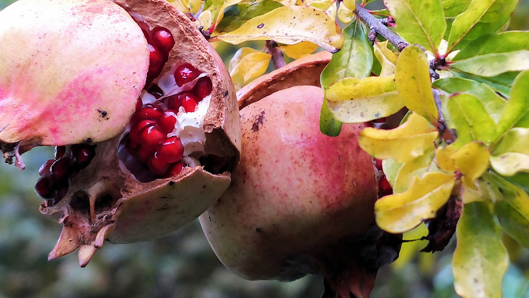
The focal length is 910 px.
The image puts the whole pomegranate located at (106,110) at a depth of 34 centimetres.
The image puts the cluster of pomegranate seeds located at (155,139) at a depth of 35 centimetres.
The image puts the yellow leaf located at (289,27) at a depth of 37 centimetres.
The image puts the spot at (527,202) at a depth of 32 centimetres.
